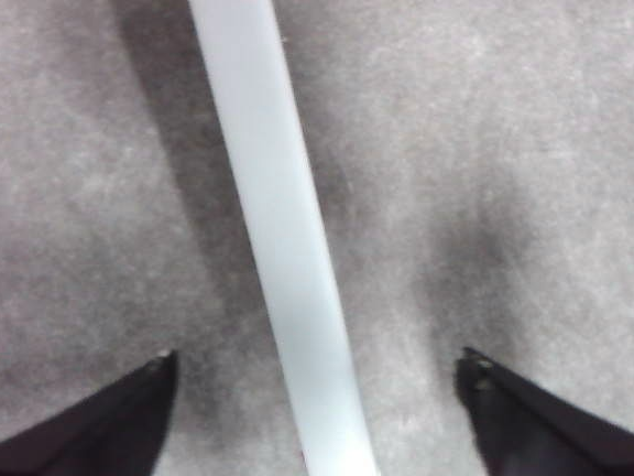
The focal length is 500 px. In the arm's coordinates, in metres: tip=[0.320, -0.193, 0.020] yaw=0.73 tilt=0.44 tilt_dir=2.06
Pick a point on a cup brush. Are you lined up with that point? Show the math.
Cup brush: at (287, 264)
Spot straight below the gripper: (318, 366)
Gap right in the image ≈ -0.009 m
Gap up in the image ≈ 0.026 m
Image right, in the arm's axes = (cos(yaw), sin(yaw)) = (cos(0.73), sin(0.73)) = (0.745, 0.667)
Image up, in the arm's axes = (-sin(yaw), cos(yaw)) = (-0.667, 0.745)
Move = gap right · image right + gap up · image up = -0.009 · (0.745, 0.667) + 0.026 · (-0.667, 0.745) = (-0.024, 0.013) m
New position = tip + move = (0.320, -0.193) + (-0.024, 0.013) = (0.296, -0.180) m
Length of the move = √((-0.024)² + 0.013²) = 0.027 m
Lined up (within 0.02 m)? 0.027 ≥ 0.02, so no
